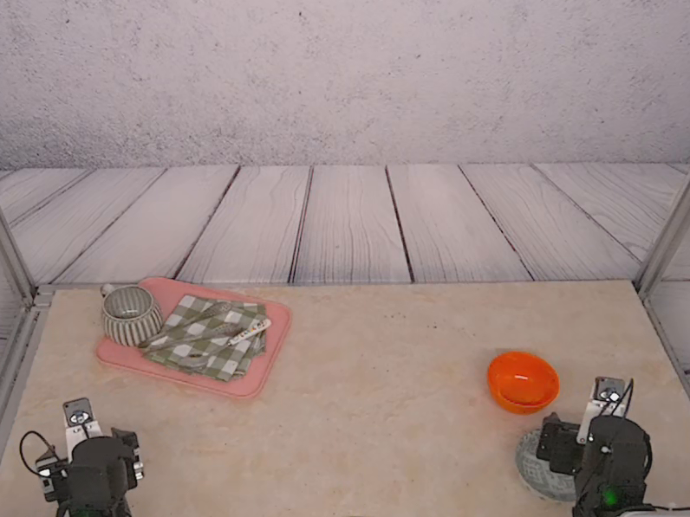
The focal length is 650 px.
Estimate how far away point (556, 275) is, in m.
1.26
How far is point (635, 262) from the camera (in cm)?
124.3
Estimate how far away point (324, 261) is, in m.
1.23
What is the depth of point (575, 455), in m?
0.85
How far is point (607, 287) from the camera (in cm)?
124.5
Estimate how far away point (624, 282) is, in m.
1.25
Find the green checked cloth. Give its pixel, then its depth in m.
(223, 339), 1.131 m
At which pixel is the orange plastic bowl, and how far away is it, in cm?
(524, 383), 105.8 cm
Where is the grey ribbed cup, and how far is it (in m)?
(133, 317), 1.091 m
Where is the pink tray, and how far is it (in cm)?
(228, 342), 112.9 cm
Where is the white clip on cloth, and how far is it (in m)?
(258, 326), 1.144 m
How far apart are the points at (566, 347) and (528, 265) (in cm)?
18.7
